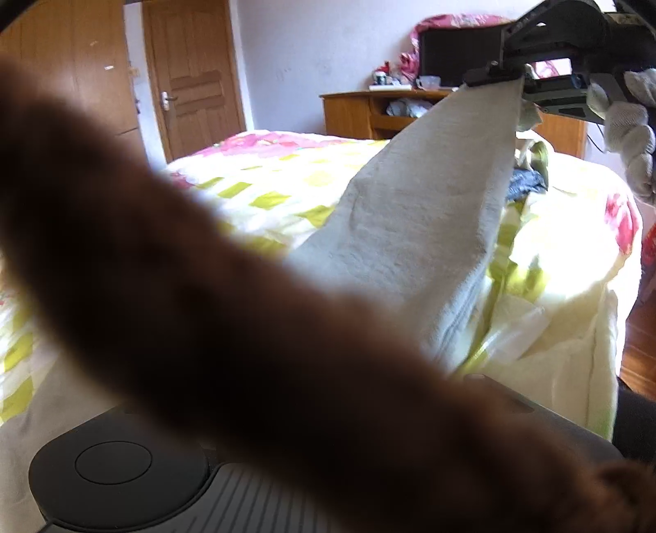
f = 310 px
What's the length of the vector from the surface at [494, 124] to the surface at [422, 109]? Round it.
Taking depth into account, the surface at [494, 124] and the surface at [422, 109] are 123 cm apart.
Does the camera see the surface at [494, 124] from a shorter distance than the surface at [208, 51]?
Yes
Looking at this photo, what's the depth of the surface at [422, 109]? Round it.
The surface at [422, 109] lies at roughly 116 cm from the camera.
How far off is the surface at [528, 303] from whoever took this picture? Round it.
Along the camera's viewing axis, the surface at [528, 303] is 19 cm out.
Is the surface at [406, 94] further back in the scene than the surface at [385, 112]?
No
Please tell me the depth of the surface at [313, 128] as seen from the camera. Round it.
The camera sees the surface at [313, 128] at a depth of 234 cm.
